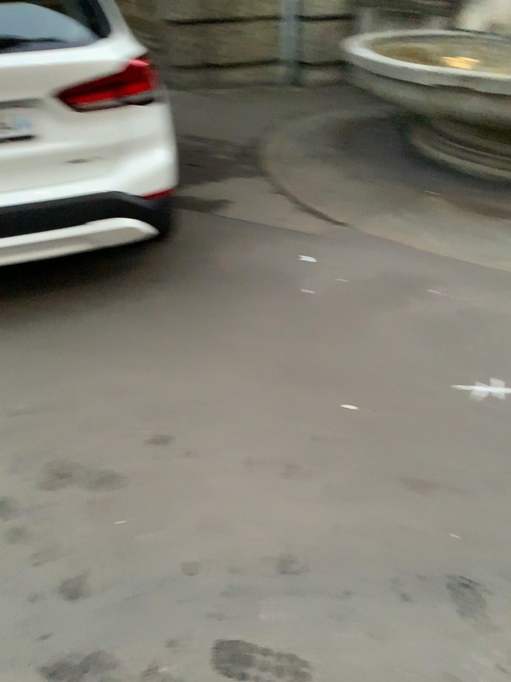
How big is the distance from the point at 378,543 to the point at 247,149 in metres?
4.08

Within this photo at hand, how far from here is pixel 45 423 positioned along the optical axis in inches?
78.3

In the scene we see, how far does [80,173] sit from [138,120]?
362mm

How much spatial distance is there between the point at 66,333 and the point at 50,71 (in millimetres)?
1065

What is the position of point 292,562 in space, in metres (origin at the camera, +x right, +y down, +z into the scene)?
(0.10, 0.61, 1.51)

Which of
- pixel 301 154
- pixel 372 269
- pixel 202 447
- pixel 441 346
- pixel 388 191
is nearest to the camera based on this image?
pixel 202 447

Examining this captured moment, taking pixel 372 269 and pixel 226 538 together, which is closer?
pixel 226 538

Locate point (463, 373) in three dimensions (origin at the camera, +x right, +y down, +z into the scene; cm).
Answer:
(82, 15, 220)

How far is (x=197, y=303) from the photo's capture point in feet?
8.90

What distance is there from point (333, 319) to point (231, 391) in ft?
2.24

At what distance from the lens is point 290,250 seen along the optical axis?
3.21m

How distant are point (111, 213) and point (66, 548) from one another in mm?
1530

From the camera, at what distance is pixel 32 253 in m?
2.46

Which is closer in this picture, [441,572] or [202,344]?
[441,572]

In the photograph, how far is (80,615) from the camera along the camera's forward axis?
1394mm

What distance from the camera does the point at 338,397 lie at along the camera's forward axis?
6.90 ft

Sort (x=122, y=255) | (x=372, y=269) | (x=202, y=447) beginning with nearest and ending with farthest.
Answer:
(x=202, y=447) < (x=372, y=269) < (x=122, y=255)

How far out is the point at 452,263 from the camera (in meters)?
3.02

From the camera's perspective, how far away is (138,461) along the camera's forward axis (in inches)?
72.3

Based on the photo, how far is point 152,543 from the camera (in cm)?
156

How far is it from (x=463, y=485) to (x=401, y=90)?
2.82 metres

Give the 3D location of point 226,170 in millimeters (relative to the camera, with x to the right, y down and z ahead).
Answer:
(-225, -1301, 4484)

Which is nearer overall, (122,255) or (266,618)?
(266,618)
